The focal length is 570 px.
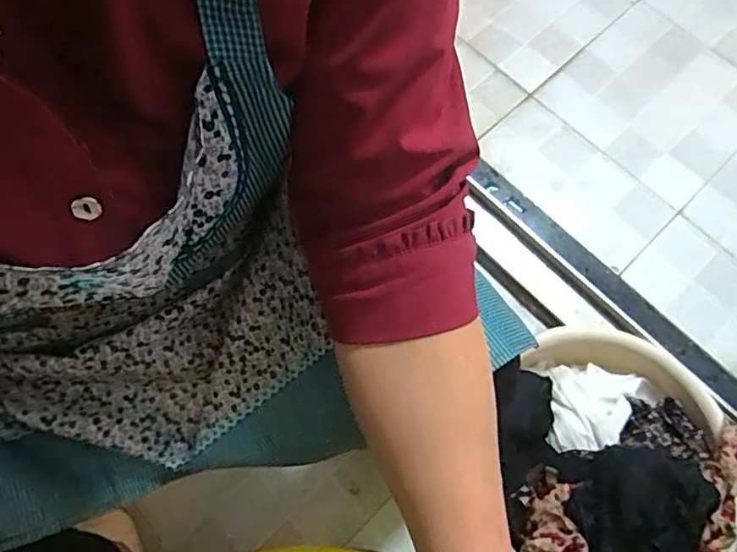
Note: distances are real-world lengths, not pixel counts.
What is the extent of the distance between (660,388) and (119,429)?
651mm

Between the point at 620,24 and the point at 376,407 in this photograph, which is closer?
the point at 376,407

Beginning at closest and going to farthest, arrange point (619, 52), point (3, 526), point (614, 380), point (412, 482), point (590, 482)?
point (412, 482) → point (3, 526) → point (590, 482) → point (614, 380) → point (619, 52)

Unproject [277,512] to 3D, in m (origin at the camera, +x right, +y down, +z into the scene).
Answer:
(-0.126, 0.327, 0.810)

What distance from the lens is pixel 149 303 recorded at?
385 mm

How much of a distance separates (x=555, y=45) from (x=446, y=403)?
3.094ft

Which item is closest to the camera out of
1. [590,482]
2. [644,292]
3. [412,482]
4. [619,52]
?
[412,482]

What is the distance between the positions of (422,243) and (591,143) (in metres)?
0.763

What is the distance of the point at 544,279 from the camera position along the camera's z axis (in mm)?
880

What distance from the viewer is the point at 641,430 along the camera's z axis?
700 mm

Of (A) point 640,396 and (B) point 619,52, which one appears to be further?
(B) point 619,52

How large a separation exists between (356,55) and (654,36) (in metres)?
1.028

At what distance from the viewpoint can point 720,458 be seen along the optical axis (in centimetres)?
69.0

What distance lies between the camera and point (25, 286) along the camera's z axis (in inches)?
9.59

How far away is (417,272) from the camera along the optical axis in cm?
29.1

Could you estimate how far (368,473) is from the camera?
818mm

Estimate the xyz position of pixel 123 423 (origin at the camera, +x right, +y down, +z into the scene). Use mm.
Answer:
(-185, 111, 435)

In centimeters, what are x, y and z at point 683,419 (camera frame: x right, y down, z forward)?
(38.9, 17.7, 72.9)

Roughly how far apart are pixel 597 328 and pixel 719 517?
0.270m

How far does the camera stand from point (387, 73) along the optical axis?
240 mm

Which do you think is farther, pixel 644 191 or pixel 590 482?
pixel 644 191

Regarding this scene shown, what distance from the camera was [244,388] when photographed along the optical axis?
41.5 cm

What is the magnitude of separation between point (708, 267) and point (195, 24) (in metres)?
0.877
